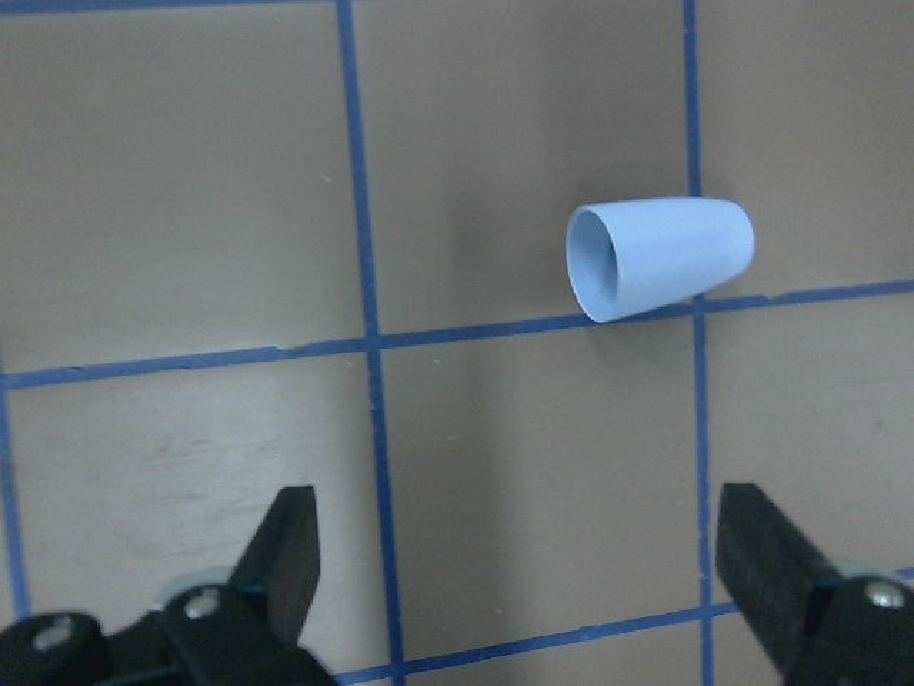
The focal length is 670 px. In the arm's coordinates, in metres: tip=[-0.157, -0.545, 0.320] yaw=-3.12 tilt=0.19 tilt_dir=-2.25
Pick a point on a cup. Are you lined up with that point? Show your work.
Cup: at (671, 255)
Where the gripper would land: (440, 370)
Error right in the image ≈ 0.141 m
Error up in the image ≈ 0.074 m
Image right, in the arm's axes = (cos(yaw), sin(yaw)) = (cos(-3.12), sin(-3.12)) = (-1.000, -0.022)
Image up, in the arm's axes = (-sin(yaw), cos(yaw)) = (0.022, -1.000)
Move = error right × image right + error up × image up = 0.141 × (-1.000, -0.022) + 0.074 × (0.022, -1.000) = (-0.139, -0.077) m
New position = tip + move = (-0.157, -0.545) + (-0.139, -0.077) = (-0.296, -0.622) m
Length of the move = √((-0.139)² + (-0.077)²) = 0.159 m
Lined up (within 0.02 m)? 0.159 ≥ 0.02, so no
